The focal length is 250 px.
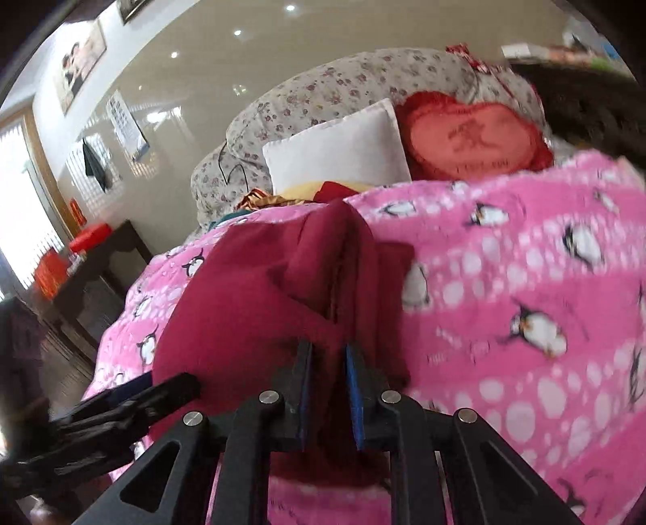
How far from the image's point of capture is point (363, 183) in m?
0.54

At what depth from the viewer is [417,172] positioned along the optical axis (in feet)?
1.87

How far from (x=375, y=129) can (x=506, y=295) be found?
565mm

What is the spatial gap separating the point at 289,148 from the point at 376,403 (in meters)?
0.72

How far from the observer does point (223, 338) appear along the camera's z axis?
13.4 cm

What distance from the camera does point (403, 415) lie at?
0.218ft

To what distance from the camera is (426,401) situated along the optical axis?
11.1cm

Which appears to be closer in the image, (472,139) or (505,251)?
(505,251)

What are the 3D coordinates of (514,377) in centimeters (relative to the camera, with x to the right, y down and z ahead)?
(10.2, 4.9, 9.8)

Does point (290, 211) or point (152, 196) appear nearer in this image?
point (290, 211)

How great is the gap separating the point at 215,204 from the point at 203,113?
1.674ft

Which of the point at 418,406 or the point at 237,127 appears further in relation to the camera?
the point at 237,127

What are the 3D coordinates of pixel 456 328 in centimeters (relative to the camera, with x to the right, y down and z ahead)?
(8.9, 2.9, 14.9)

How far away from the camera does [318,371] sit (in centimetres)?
11.3

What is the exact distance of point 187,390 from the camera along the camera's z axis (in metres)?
0.12

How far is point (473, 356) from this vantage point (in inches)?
4.92

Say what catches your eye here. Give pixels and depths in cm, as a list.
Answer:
- red cloth (323, 282): 14.9 cm

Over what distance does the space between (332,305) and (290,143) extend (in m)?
0.66
